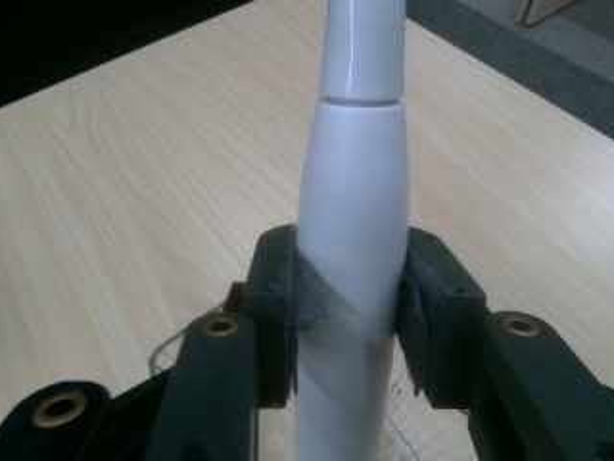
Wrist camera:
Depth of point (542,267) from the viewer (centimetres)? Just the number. 28.0
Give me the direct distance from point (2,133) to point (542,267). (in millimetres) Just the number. 474
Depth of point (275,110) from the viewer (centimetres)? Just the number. 38.2
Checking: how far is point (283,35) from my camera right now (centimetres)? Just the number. 44.7
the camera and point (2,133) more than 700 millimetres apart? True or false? False
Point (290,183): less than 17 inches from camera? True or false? True
